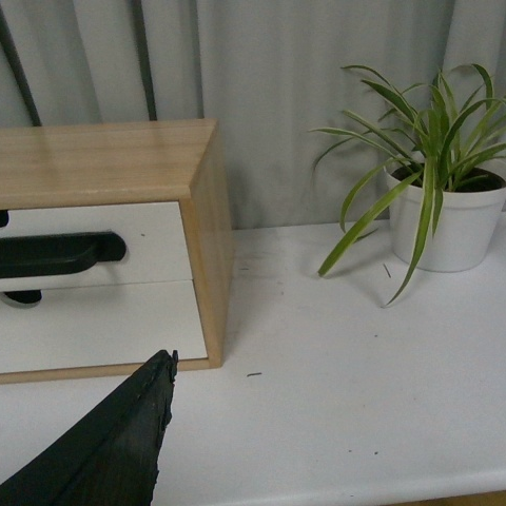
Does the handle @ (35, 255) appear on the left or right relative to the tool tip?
Left
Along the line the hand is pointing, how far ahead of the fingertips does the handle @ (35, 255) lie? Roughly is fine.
0.23m
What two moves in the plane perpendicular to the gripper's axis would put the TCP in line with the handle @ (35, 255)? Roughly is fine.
Left: 0.23m, then down: 0.10m
